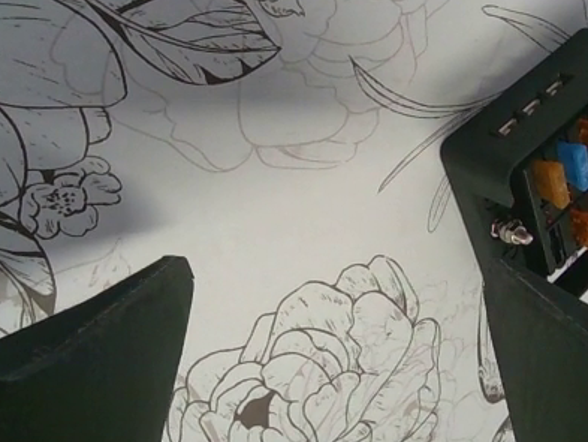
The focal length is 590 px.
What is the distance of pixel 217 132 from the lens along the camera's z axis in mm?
166

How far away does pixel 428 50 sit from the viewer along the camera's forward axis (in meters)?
0.190

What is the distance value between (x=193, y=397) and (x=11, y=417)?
0.129m

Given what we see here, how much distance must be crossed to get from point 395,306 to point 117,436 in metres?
0.143

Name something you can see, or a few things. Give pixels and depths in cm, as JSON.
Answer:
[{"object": "white flower-printed counter", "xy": [238, 62], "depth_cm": 16.1}]

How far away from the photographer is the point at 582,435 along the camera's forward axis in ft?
0.282

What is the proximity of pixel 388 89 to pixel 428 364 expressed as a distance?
0.421ft

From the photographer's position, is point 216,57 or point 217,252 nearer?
point 216,57

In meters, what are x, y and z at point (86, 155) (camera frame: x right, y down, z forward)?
(-0.052, -0.017, 0.151)

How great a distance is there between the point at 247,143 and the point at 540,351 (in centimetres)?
10.1

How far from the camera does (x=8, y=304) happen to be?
0.157m

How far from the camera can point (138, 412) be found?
0.116 meters

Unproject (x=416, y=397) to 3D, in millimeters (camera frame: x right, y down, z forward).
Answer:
(55, 78, 259)

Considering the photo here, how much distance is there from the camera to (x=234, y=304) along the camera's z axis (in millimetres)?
191

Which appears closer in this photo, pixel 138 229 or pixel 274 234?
pixel 138 229

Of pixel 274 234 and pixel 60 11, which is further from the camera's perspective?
pixel 274 234

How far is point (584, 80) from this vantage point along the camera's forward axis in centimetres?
19.9

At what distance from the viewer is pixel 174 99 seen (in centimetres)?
15.6
